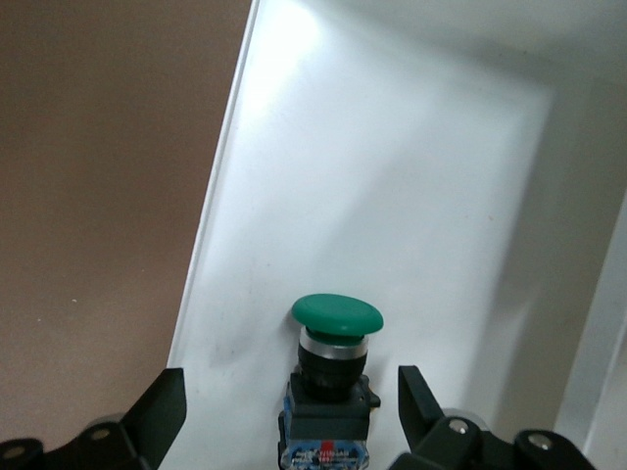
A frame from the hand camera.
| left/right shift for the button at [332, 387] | Right 17mm. |
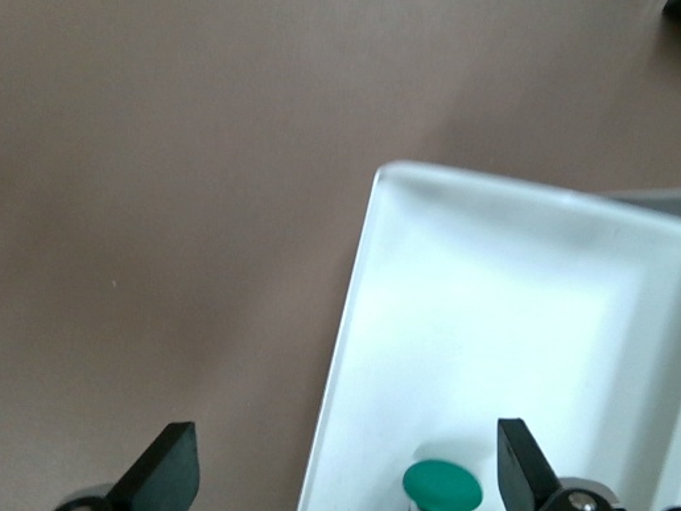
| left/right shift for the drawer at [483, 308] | Right 64mm. |
